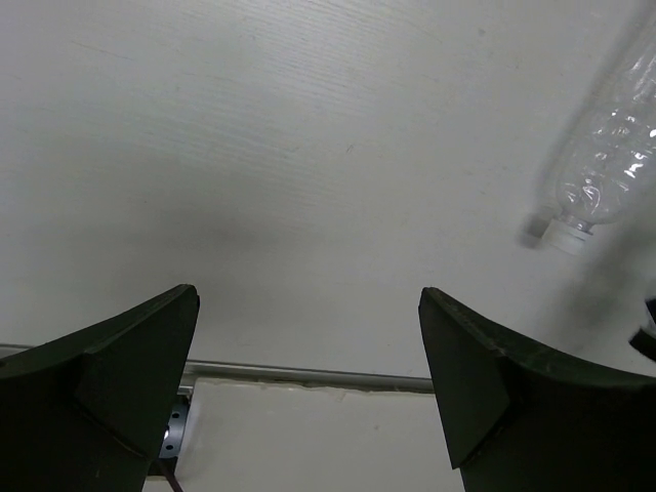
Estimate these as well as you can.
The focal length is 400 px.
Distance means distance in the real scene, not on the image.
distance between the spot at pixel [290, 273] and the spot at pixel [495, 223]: 7.3 in
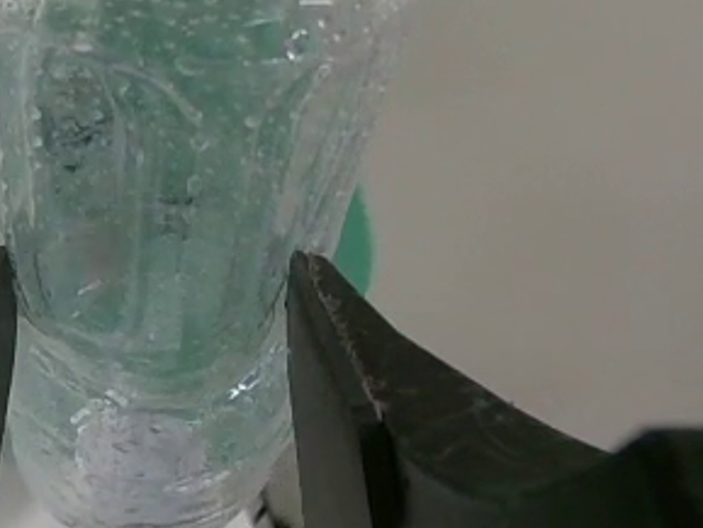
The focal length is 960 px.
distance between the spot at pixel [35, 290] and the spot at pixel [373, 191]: 24.3 in
